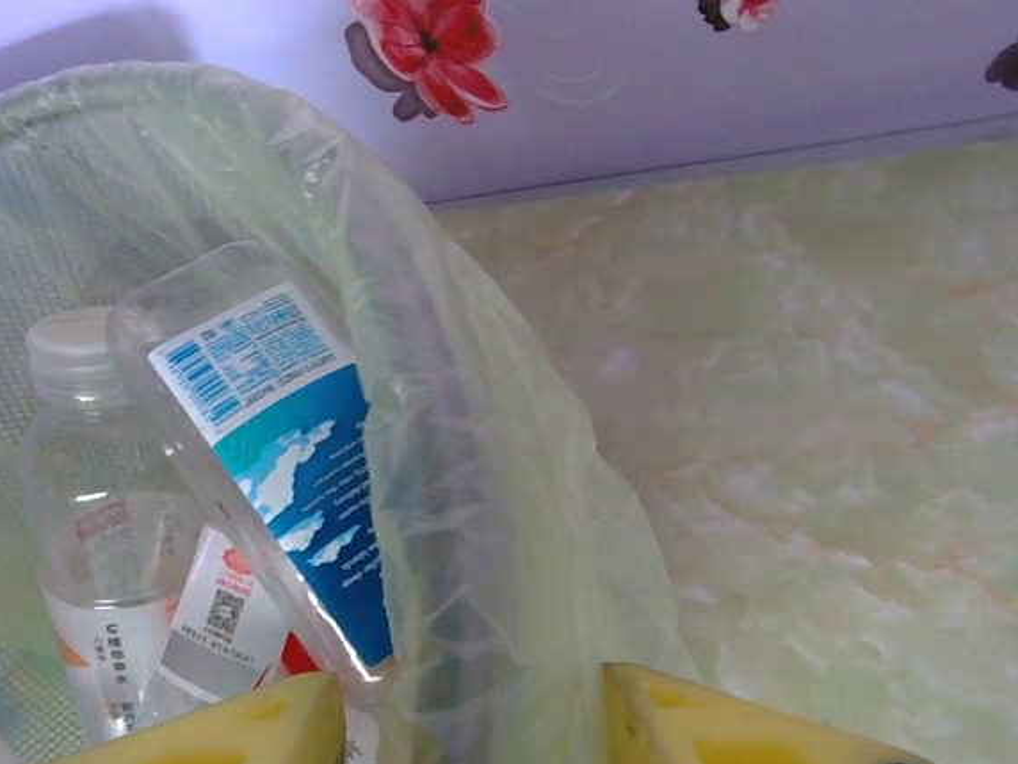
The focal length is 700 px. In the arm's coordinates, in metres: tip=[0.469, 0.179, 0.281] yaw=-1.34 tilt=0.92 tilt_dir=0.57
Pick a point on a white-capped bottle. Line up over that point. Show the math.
White-capped bottle: pixel (116, 517)
Spot straight below the gripper: (468, 700)
Error right in the picture ≈ -0.153 m
Error up in the picture ≈ 0.064 m
Picture right, in the arm's axes = (cos(yaw), sin(yaw)) = (cos(-1.34), sin(-1.34)) = (0.229, -0.973)
Picture up, in the arm's axes = (-sin(yaw), cos(yaw)) = (0.973, 0.229)
Move = error right * picture right + error up * picture up = -0.153 * (0.229, -0.973) + 0.064 * (0.973, 0.229) = (0.027, 0.164) m
New position = tip + move = (0.469, 0.179) + (0.027, 0.164) = (0.496, 0.343) m
Distance to move = sqrt(0.027^2 + 0.164^2) = 0.166 m
Lined up before the move (within 0.02 m)? 0.166 >= 0.02, so no
